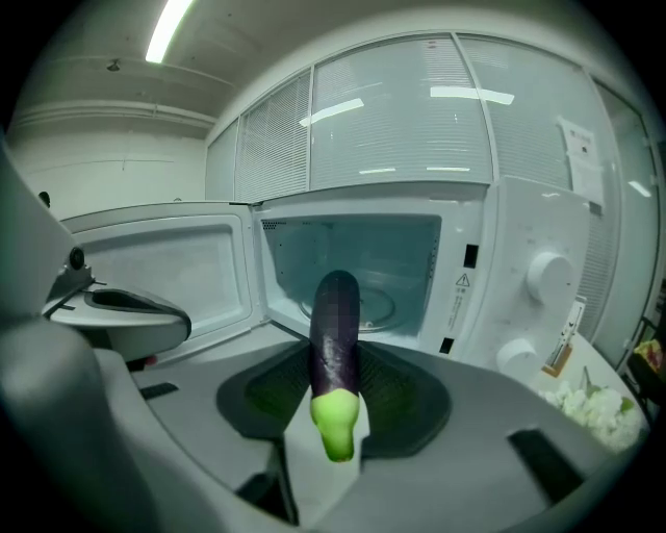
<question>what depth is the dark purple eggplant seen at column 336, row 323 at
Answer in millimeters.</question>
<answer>107 millimeters.</answer>
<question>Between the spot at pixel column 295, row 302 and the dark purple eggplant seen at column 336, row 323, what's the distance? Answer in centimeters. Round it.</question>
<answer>25 centimeters.</answer>
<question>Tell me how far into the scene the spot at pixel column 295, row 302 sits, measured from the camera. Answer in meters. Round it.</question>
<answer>0.34 meters.</answer>
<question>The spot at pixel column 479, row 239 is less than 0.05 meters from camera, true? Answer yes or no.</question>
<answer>No.</answer>
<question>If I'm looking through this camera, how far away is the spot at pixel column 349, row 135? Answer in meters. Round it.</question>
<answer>0.78 meters.</answer>
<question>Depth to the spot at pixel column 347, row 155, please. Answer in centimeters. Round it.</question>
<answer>81 centimeters.</answer>
